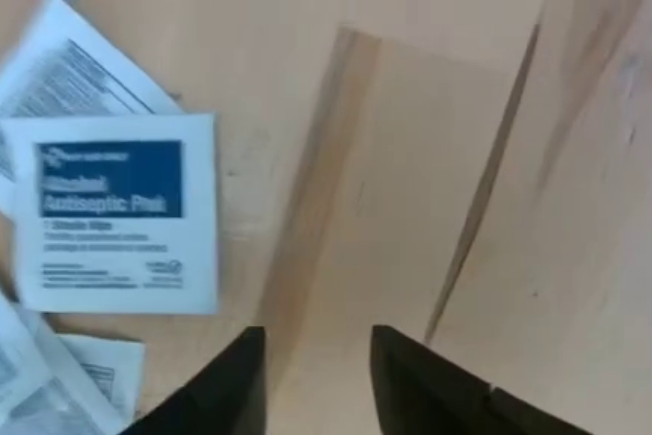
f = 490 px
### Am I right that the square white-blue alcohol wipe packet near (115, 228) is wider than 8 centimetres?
no

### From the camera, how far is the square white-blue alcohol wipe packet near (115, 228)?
The camera is 0.123 metres from the square white-blue alcohol wipe packet near (115, 228).

